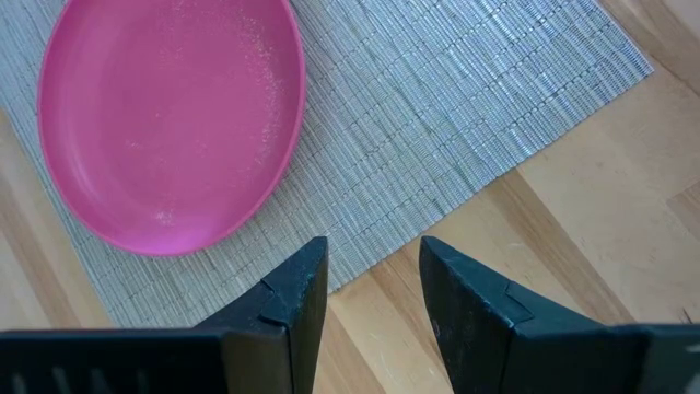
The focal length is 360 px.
the placemat at (x=470, y=131) vertical displacement from fingertip boresight, wrist camera: up by 21 mm
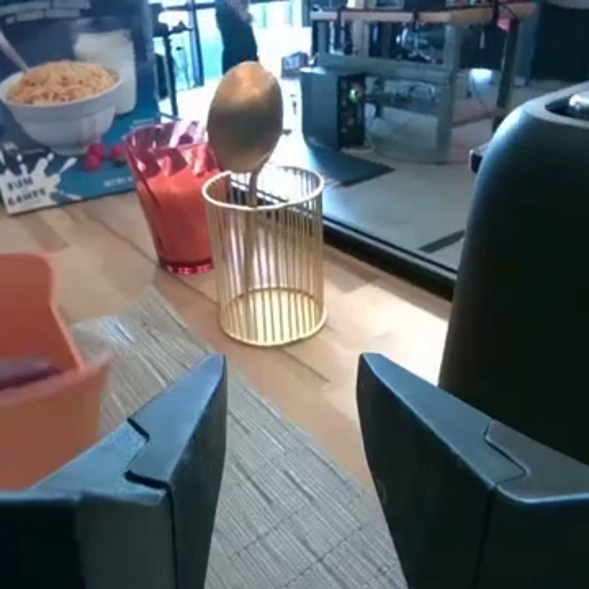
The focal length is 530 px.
the spoon at (x=242, y=112) vertical displacement from fingertip boresight, wrist camera: up by 46 mm
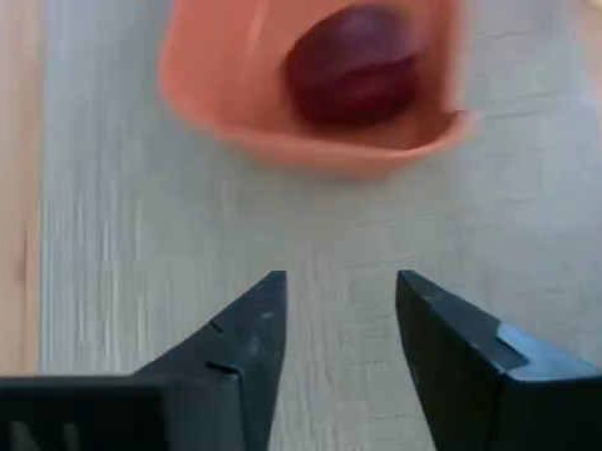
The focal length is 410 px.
the dark red round fruit vertical displacement from fingertip boresight, wrist camera: up by 60 mm
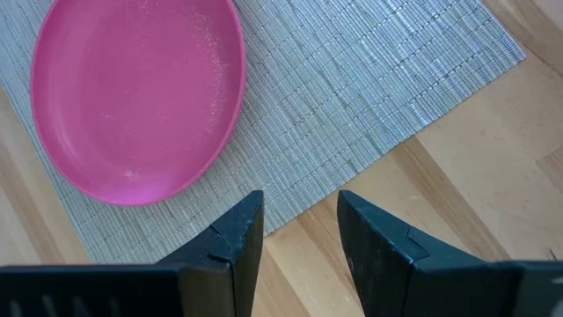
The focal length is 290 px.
the plate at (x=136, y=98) vertical displacement from fingertip boresight, wrist camera: up by 19 mm
